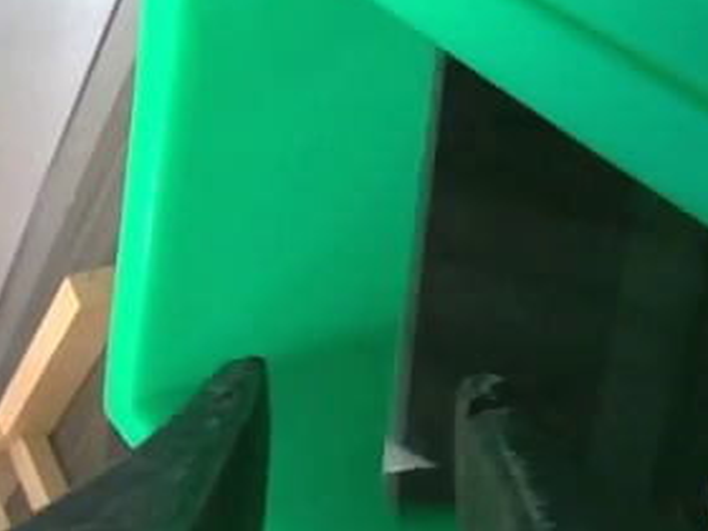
Q: Estimate depth: the spot at pixel 694,292. Reply in plain English.
A: Somewhere near 18.2 cm.
Q: For this image, determine the depth of the spot at pixel 152,244. Reply in plain English.
A: Roughly 19.2 cm.
Q: How much distance lies between the spot at pixel 580,340 and the spot at pixel 565,221, point to point? Reply in plain English.
A: 2.3 cm or so.
